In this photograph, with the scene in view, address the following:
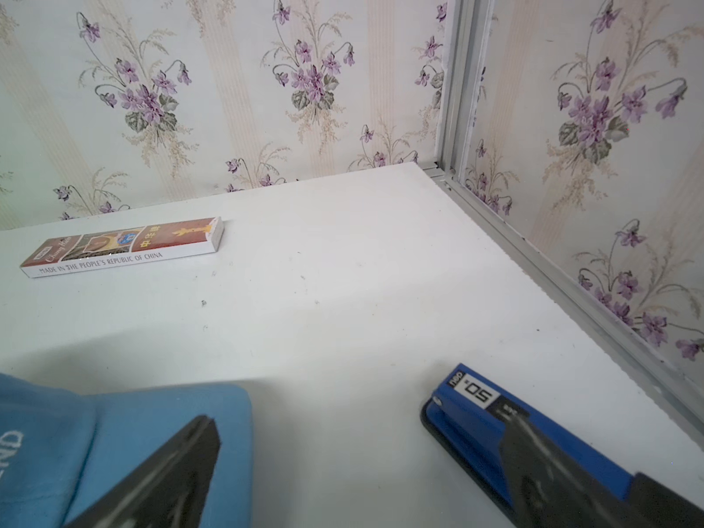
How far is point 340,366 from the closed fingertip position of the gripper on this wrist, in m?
0.125

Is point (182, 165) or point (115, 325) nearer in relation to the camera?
point (115, 325)

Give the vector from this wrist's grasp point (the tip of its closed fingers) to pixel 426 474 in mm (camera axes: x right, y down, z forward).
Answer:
(41, 60, 71)

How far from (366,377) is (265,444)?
75mm

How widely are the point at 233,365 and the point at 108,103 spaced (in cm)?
37.6

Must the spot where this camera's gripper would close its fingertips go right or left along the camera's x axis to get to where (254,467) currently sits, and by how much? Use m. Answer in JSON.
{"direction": "left", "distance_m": 0.058}

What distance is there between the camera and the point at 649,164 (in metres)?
0.255

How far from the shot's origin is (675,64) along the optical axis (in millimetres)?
229

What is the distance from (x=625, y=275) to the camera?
28.9 cm

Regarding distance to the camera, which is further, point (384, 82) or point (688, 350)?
point (384, 82)

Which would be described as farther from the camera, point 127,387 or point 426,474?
point 127,387

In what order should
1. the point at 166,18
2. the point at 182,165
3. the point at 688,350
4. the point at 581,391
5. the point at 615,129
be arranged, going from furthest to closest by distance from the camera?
the point at 182,165
the point at 166,18
the point at 615,129
the point at 688,350
the point at 581,391

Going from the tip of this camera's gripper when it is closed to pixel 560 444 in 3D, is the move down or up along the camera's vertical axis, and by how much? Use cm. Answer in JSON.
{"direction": "down", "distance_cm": 2.4}

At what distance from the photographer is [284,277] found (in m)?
0.290

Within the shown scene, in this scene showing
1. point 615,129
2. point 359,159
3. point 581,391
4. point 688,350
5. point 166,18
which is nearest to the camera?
point 581,391

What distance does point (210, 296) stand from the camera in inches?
10.91

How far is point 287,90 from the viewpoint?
0.415 m

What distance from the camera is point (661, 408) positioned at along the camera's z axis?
0.186 meters

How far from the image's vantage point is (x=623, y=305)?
29.4 centimetres

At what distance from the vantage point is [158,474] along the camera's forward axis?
2.87 inches

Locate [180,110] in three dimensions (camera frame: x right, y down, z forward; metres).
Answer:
(-0.231, -0.193, 0.398)

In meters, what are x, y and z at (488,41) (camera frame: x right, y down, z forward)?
(0.185, -0.282, 0.400)

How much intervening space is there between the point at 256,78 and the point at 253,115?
0.044 m

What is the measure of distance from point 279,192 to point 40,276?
27.1cm

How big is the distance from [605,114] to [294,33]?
36.4 centimetres

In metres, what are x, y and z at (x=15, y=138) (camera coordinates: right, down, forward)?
(-0.424, -0.147, 0.372)

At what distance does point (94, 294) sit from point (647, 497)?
0.405 meters
